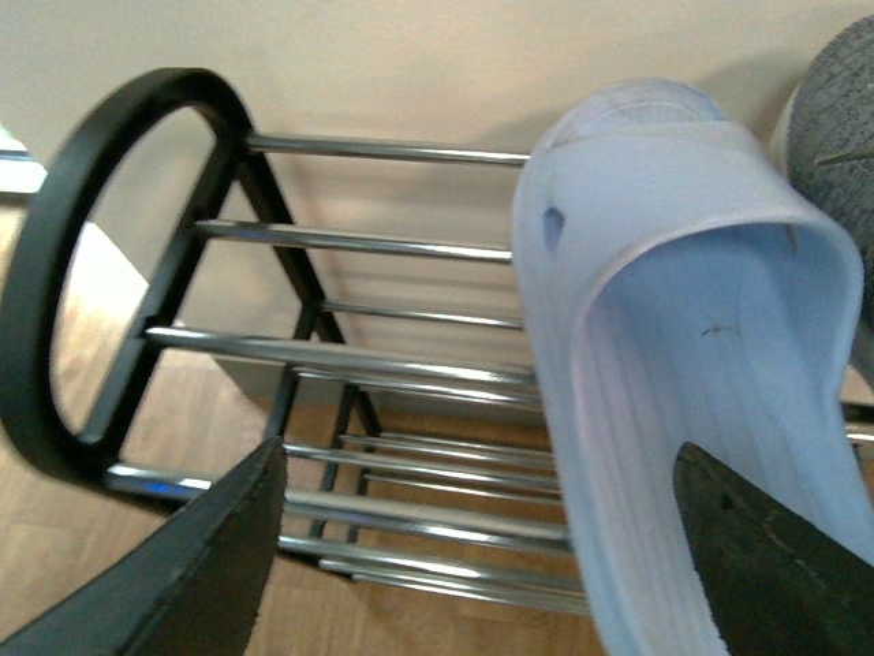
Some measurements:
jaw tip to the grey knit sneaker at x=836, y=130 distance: 18.4 centimeters
